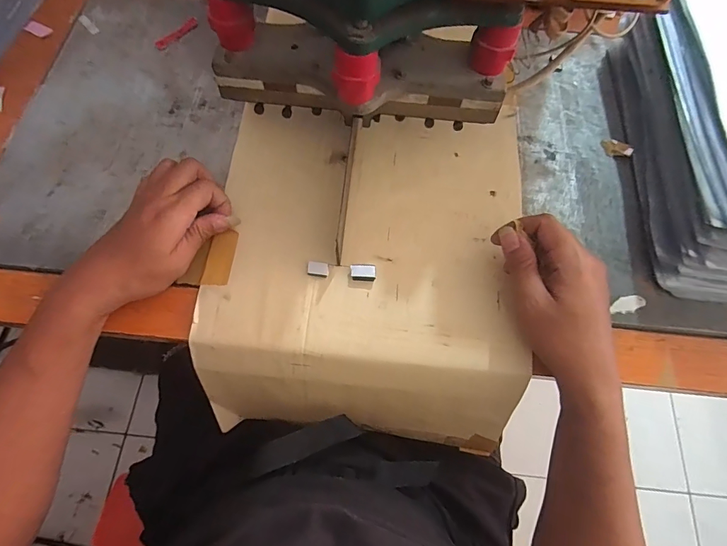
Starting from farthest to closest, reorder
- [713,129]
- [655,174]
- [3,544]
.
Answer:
[655,174] > [713,129] > [3,544]

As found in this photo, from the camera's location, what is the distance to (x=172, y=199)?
0.34 meters

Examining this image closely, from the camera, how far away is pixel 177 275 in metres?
0.35

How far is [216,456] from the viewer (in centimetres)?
42.8

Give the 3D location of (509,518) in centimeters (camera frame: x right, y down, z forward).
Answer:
(16.0, 26.9, 43.4)

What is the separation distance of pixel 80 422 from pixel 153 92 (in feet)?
3.28

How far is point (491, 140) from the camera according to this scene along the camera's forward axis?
0.44m

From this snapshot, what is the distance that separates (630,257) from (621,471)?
7.89 inches

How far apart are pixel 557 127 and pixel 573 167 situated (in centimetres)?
5.6

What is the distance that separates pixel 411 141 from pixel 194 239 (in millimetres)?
249

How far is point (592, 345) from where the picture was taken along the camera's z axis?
303 millimetres

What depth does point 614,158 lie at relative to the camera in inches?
17.51

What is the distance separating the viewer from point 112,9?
513 millimetres

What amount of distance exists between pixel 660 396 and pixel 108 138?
4.659 ft

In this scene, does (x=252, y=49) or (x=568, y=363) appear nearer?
(x=568, y=363)

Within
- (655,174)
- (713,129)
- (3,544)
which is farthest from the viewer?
(655,174)

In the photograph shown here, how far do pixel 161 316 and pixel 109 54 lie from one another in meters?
0.35

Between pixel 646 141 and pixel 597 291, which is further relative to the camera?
pixel 646 141

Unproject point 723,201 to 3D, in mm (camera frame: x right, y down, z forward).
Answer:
(291, -58, 320)

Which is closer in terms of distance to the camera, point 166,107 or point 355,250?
point 355,250

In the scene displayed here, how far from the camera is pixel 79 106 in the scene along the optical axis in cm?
44.9

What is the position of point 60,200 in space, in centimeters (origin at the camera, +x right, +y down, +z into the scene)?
(-30.8, -7.4, 40.2)

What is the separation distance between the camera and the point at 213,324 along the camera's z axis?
359mm
